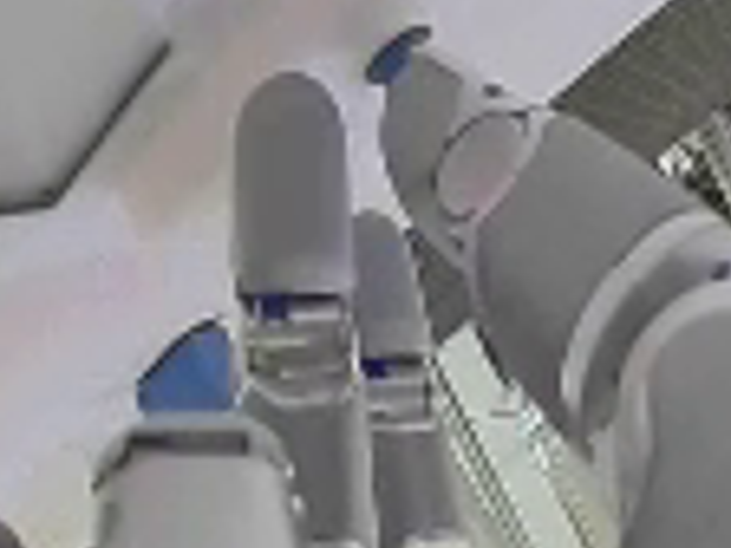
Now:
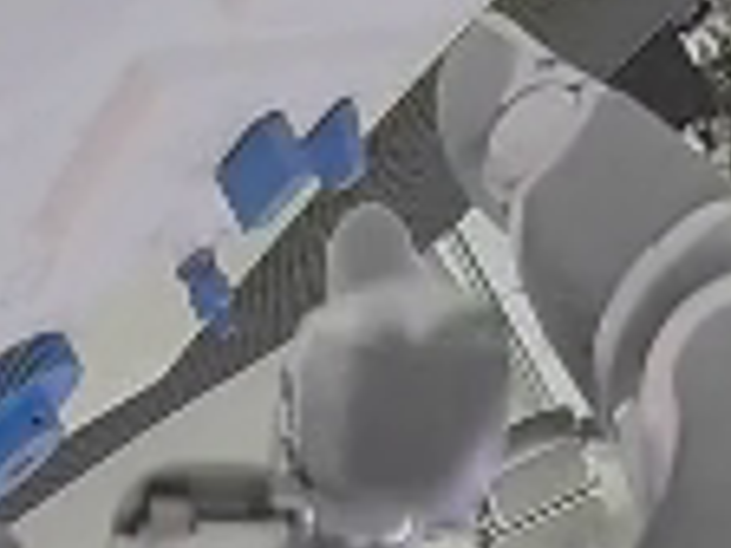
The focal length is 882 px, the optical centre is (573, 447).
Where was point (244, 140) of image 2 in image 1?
[169, 354]
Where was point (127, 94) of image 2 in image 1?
[4, 329]
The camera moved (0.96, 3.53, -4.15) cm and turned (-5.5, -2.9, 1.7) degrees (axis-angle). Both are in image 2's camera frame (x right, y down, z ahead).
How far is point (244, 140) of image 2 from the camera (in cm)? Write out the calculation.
Same point in image 1: (169, 354)
Lens distortion: too large to triangulate
Depth: about 22.5 cm
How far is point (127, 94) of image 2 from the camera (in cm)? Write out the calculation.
Same point in image 1: (4, 329)
Lens distortion: too large to triangulate
Depth: about 16.6 cm
